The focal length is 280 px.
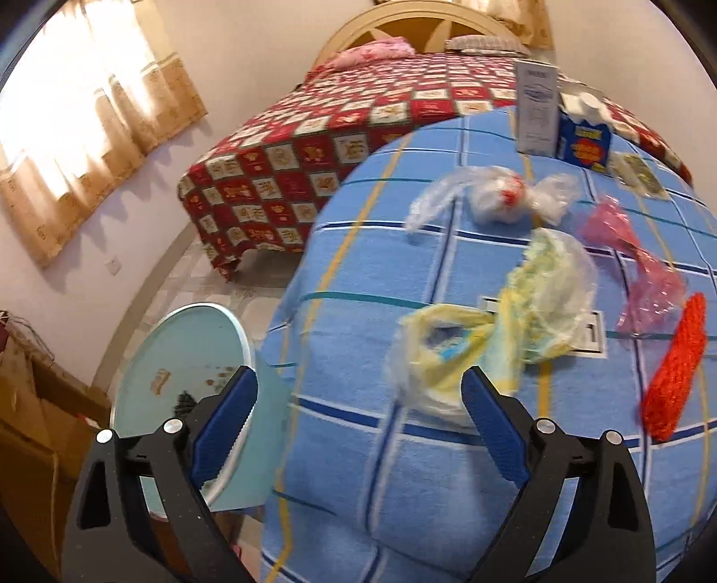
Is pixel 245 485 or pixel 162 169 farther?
pixel 162 169

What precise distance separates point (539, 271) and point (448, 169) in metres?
0.191

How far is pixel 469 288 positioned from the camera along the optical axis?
18.2 cm

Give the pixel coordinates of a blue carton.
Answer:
[585,144]

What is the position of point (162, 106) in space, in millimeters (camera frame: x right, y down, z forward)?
(-1310, -1253, 1156)

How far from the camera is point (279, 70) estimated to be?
1.973 meters

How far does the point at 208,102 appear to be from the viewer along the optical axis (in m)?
1.560

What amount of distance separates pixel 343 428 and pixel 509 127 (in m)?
0.455

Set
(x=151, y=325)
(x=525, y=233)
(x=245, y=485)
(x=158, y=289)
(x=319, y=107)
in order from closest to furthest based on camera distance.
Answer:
(x=245, y=485), (x=525, y=233), (x=319, y=107), (x=151, y=325), (x=158, y=289)

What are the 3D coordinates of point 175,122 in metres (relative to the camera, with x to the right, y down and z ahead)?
(-1.260, -1.182, 1.302)

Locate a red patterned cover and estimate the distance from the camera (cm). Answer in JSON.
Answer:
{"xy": [359, 135], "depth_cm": 57.2}

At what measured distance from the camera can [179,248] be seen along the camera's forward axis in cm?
160.8

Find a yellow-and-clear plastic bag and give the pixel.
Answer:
[442, 354]

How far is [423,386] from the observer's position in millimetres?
124

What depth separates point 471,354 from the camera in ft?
0.432

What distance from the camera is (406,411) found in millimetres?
137

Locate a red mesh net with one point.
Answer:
[677, 368]

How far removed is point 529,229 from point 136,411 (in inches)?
18.44

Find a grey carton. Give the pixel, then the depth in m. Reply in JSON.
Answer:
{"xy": [537, 108], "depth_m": 0.230}

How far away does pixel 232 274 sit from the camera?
1.247 metres

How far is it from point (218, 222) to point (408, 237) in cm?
95.8

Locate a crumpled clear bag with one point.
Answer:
[556,292]

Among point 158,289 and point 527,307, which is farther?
point 158,289
